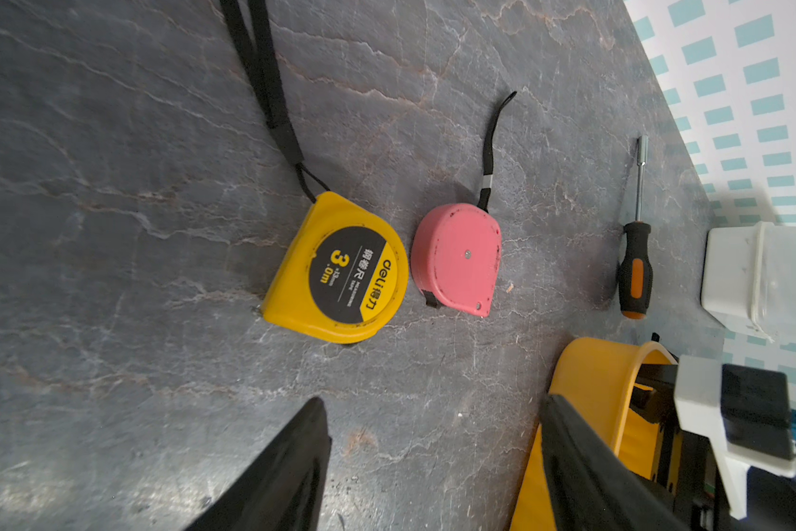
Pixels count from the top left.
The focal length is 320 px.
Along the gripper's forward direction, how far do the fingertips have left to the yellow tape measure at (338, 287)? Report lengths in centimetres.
4.9 cm

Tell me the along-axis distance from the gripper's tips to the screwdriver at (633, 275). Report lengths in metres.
0.218 m

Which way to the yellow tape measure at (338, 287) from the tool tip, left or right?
left

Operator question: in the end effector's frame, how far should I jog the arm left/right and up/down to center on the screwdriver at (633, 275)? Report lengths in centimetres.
right by 21.1 cm, down by 9.7 cm

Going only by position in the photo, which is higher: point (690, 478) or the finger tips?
the finger tips

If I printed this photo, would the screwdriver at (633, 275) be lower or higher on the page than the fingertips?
higher

